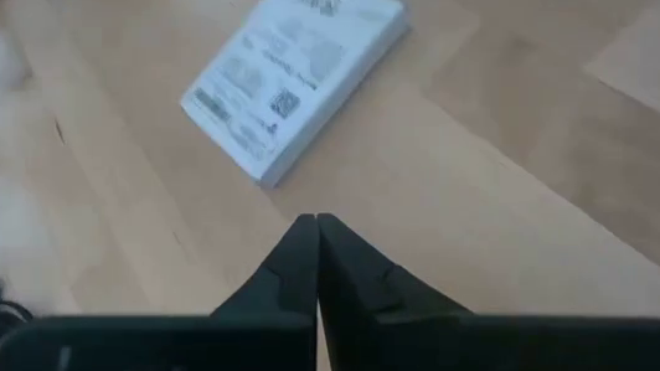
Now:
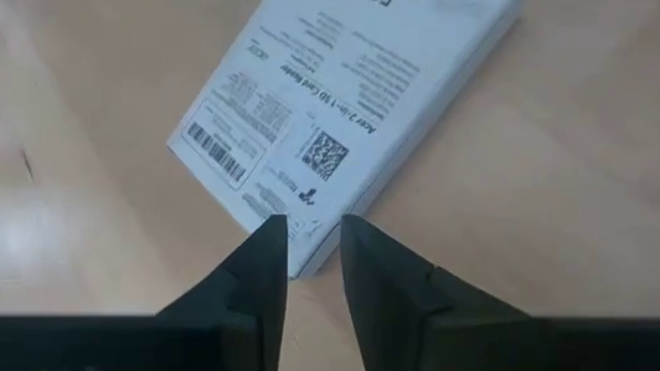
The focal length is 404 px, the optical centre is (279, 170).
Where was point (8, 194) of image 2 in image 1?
[39, 154]
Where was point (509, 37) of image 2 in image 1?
[403, 39]
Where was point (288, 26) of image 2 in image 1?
[268, 27]
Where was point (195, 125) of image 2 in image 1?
[201, 91]
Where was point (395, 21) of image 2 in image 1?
[333, 24]
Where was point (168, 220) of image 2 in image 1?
[172, 162]
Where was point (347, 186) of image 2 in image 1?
[297, 121]
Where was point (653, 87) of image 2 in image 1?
[475, 66]
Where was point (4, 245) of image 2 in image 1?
[31, 193]
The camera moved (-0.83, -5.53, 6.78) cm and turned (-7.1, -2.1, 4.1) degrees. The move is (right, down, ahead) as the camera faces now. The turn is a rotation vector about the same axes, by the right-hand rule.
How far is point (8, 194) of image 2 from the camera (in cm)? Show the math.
Same point in image 1: (39, 154)
Lens distortion: small
With the camera's turn undone = (39, 154) rotated by (7.1, 2.1, -4.1) degrees = (54, 121)
Disparity in y = 121 - 194 = -73 px
Pixels from centre = 121 - 170 = -49 px
Depth = (focal length * move down - pixels from centre * move ahead) / disparity = (404 * (-5.53) - (-49) * 6.78) / (-73) = (-2234.12 - (-332.22)) / (-73) = -1901.9 / (-73) = 26.1 cm
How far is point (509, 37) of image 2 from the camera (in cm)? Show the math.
Same point in image 1: (403, 39)
Lens distortion: small
With the camera's turn undone = (403, 39) rotated by (7.1, 2.1, -4.1) degrees = (414, -31)
Disparity in x = 414 - 509 = -95 px
Pixels from centre = 414 - 279 = 135 px
Depth = (focal length * move right - pixels from centre * move ahead) / disparity = (404 * (-0.83) - 135 * 6.78) / (-95) = (-335.32 - 915.3) / (-95) = -1250.62 / (-95) = 13.2 cm
